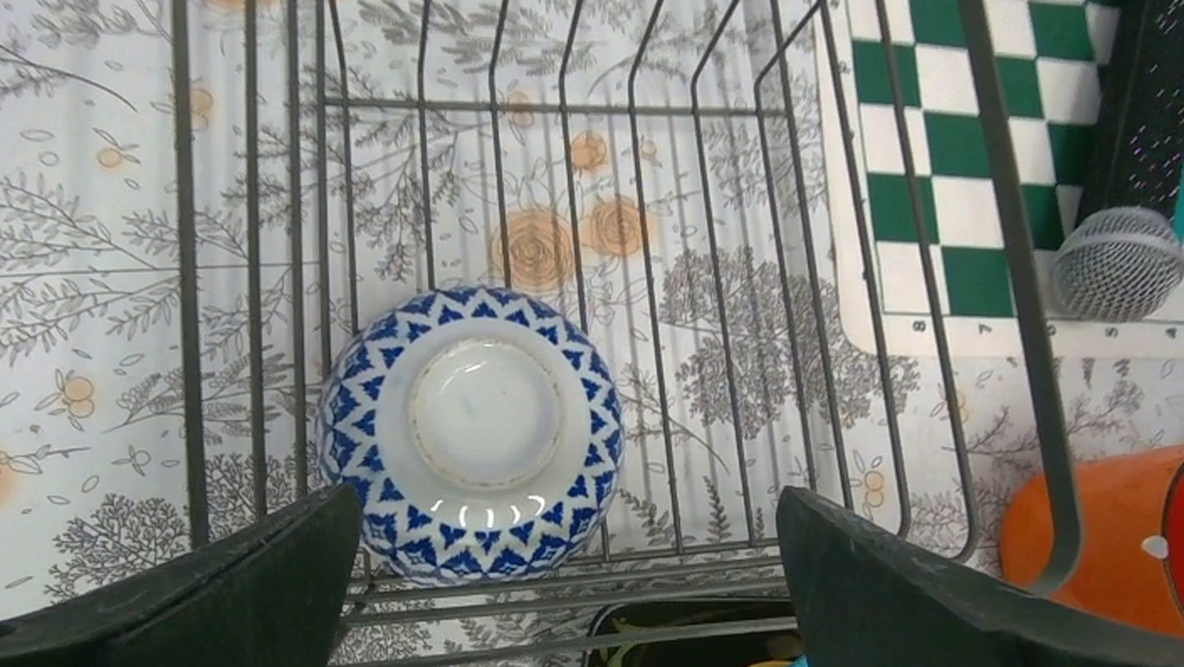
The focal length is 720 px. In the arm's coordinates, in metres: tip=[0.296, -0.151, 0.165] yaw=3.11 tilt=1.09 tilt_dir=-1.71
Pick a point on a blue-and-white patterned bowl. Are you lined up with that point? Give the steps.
Blue-and-white patterned bowl: pixel (472, 429)
Spot straight below the gripper: (515, 522)
Error right in the picture ≈ -0.015 m
Error up in the picture ≈ 0.027 m
Picture right, in the arm's axes = (cos(yaw), sin(yaw)) = (cos(3.11), sin(3.11)) = (-1.000, 0.032)
Picture up, in the arm's axes = (-sin(yaw), cos(yaw)) = (-0.032, -1.000)
Move = error right × picture right + error up × picture up = -0.015 × (-1.000, 0.032) + 0.027 × (-0.032, -1.000) = (0.014, -0.027) m
New position = tip + move = (0.296, -0.151) + (0.014, -0.027) = (0.310, -0.178) m
Distance to move = √(0.014² + (-0.027)²) = 0.030 m
Lined up (within 0.02 m)? 0.030 ≥ 0.02, so no
